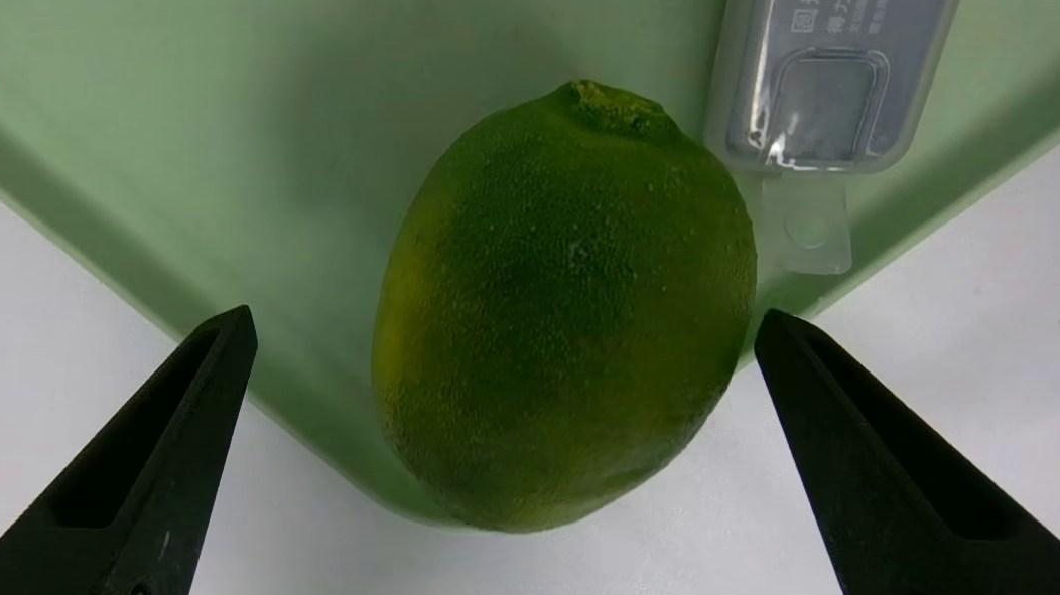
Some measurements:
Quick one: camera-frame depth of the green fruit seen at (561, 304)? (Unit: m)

Roughly 0.093 meters.

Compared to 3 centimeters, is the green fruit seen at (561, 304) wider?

Yes

